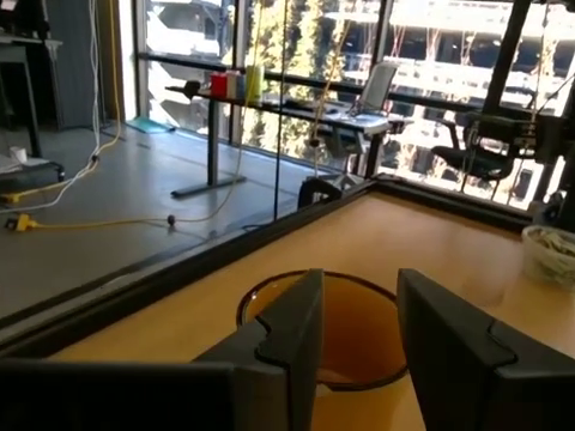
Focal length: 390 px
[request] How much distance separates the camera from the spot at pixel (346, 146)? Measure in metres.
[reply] approximately 2.662 metres
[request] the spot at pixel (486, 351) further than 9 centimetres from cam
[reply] no
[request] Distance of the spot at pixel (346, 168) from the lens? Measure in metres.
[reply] approximately 3.198 metres
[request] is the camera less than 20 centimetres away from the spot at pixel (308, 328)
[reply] yes
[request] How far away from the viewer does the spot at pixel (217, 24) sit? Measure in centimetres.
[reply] approximately 417.5 centimetres
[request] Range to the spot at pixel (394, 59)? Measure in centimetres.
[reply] approximately 314.8 centimetres
